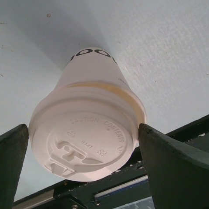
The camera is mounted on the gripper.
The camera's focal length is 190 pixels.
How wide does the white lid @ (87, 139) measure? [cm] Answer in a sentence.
It's about 7.9 centimetres across.
